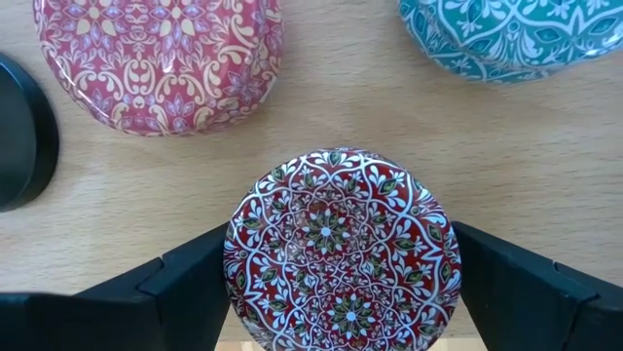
For a student exercise: find the displacement, in the gripper frame, from the fingertips to the blue tin at (506,35).
3.1 centimeters right, 6.1 centimeters up and 2.3 centimeters back

In the wrist camera image, what side-to-side and up-down translation aligns the tool tip with the pink tin at (160,58)?
4.9 centimeters left and 5.7 centimeters up

How far must the arm move sideways so the gripper is aligned with the dark red patterned tin at (340,248)?
0.4 centimeters left

